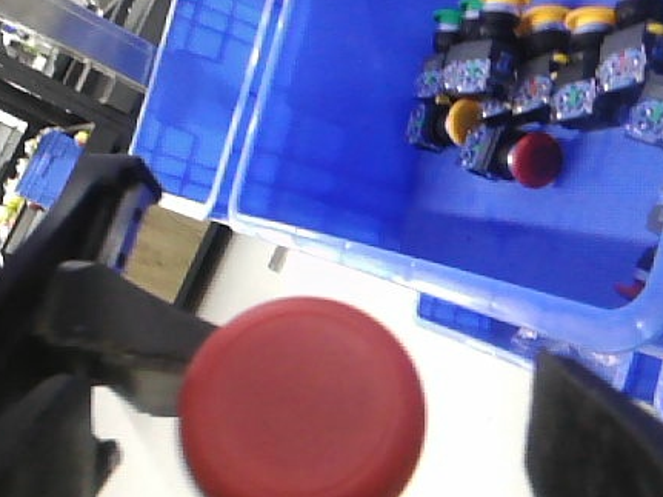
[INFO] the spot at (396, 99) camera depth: 664 millimetres
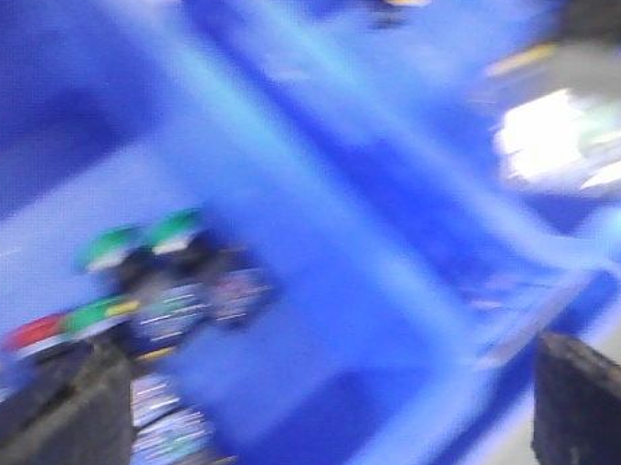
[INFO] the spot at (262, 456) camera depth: 382 millimetres
